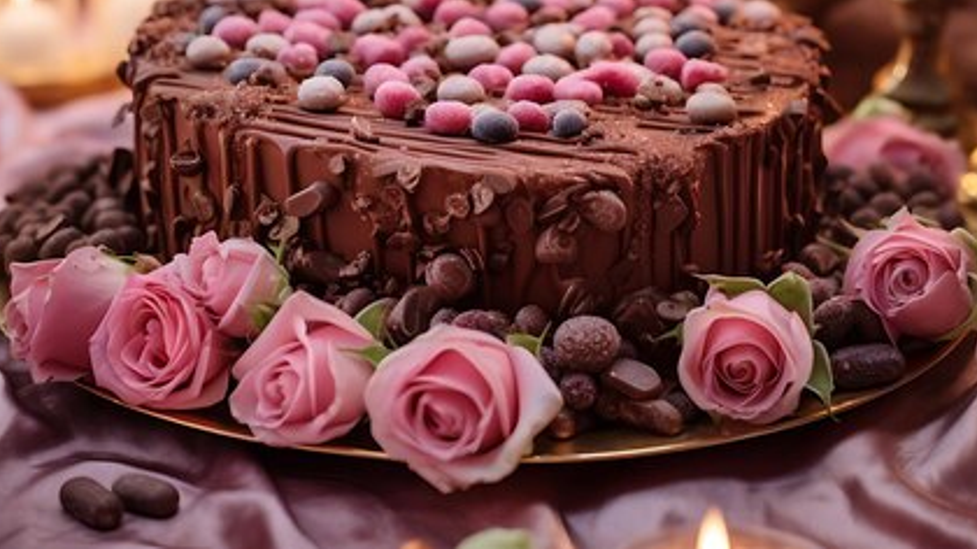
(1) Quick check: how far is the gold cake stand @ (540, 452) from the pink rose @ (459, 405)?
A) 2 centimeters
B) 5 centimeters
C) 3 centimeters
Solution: C) 3 centimeters
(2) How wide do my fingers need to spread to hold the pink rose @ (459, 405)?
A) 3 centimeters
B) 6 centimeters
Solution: B) 6 centimeters
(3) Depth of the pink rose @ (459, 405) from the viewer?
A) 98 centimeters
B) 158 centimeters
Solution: A) 98 centimeters
